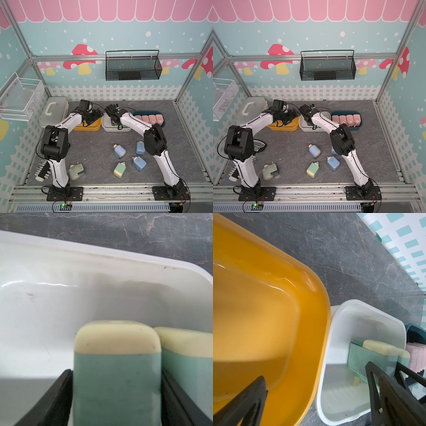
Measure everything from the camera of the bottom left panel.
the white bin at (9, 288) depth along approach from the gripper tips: 2.8 in
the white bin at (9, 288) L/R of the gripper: left
